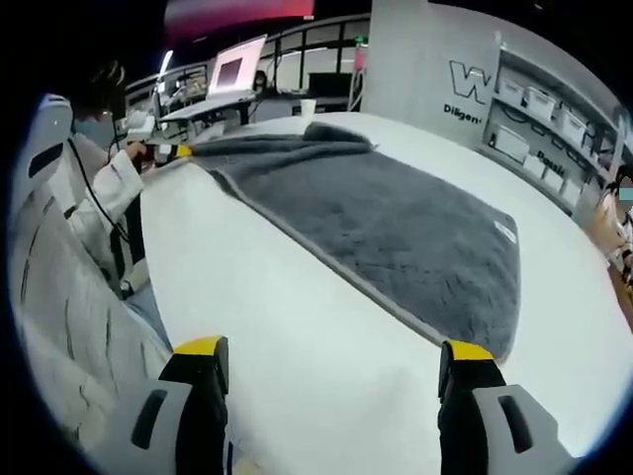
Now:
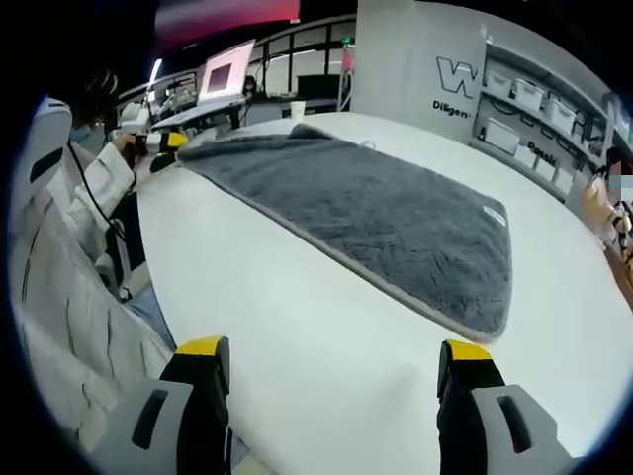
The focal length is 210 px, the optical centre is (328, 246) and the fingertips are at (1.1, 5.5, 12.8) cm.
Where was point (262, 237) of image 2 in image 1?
[269, 248]
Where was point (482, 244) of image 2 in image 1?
[492, 265]
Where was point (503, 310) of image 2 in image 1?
[509, 336]
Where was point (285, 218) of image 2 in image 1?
[293, 228]
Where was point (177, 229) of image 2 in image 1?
[181, 232]
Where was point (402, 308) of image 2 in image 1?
[410, 333]
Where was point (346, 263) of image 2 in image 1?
[356, 283]
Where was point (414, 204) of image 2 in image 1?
[426, 217]
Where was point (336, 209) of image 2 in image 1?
[347, 220]
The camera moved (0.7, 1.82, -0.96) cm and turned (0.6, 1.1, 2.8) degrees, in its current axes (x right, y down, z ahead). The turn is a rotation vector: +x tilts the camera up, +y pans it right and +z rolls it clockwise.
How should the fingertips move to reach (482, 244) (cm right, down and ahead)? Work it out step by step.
In image 1: (492, 265)
Lens distortion: too large to triangulate
Depth: about 22.9 cm
Right of the camera: about 20.8 cm
Down from the camera: about -0.2 cm
Offset = (right, down, depth) - fingertips = (20.8, -0.2, 22.9) - (1.1, 5.5, 12.8) = (19.7, -5.7, 10.1) cm
Would the fingertips close on that exact spot? no
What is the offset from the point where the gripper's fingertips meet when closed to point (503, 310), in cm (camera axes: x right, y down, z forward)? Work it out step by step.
In image 1: (509, 336)
Lens distortion: too large to triangulate
Depth: about 15.6 cm
Right of the camera: about 18.4 cm
Down from the camera: about 6.8 cm
Offset = (right, down, depth) - fingertips = (18.4, 6.8, 15.6) - (1.1, 5.5, 12.8) = (17.3, 1.3, 2.8) cm
Would the fingertips close on that exact spot? no
